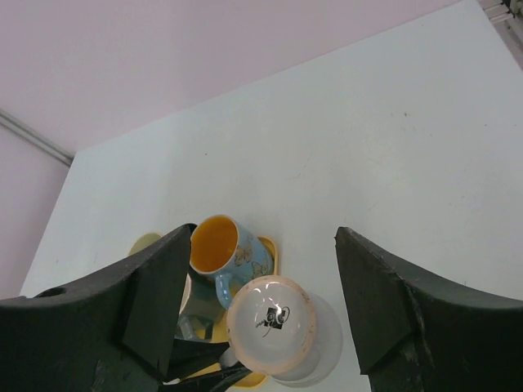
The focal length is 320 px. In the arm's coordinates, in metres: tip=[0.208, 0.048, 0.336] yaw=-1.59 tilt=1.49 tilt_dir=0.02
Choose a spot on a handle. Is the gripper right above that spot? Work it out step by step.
Handle: pixel (224, 294)
Where the gripper would land: (381, 342)
Offset right in the image ~ -0.166 m
Offset up in the image ~ 0.055 m
Image right, in the arm's axes = (cos(yaw), sin(yaw)) = (cos(-1.59), sin(-1.59)) = (-0.019, -1.000)
Image up, in the arm's axes = (-sin(yaw), cos(yaw)) = (1.000, -0.019)
Move = offset right * image right + offset up * image up = -0.166 * (-0.019, -1.000) + 0.055 * (1.000, -0.019) = (0.058, 0.165) m
Target = tip + move = (0.208, 0.048) + (0.058, 0.165) = (0.266, 0.213) m
Length of the move = sqrt(0.058**2 + 0.165**2) = 0.175 m
Lined up (within 0.02 m)? 0.175 >= 0.02, so no
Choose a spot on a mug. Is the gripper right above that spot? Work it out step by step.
Mug: pixel (221, 241)
Where the gripper would land: (381, 342)
Offset right in the image ~ -0.197 m
Offset up in the image ~ 0.149 m
Image right, in the arm's axes = (cos(yaw), sin(yaw)) = (cos(-1.59), sin(-1.59)) = (-0.019, -1.000)
Image up, in the arm's axes = (-sin(yaw), cos(yaw)) = (1.000, -0.019)
Move = offset right * image right + offset up * image up = -0.197 * (-0.019, -1.000) + 0.149 * (1.000, -0.019) = (0.153, 0.194) m
Target = tip + move = (0.208, 0.048) + (0.153, 0.194) = (0.361, 0.242) m
Length of the move = sqrt(0.153**2 + 0.194**2) = 0.247 m
Lined up (within 0.02 m)? 0.247 >= 0.02, so no
